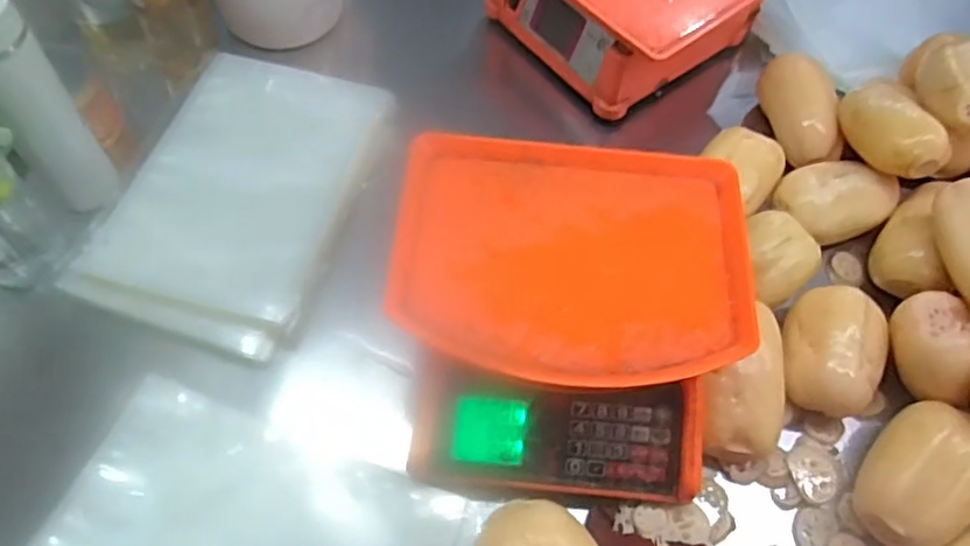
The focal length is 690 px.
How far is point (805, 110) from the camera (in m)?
0.738
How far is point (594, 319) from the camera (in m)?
0.538
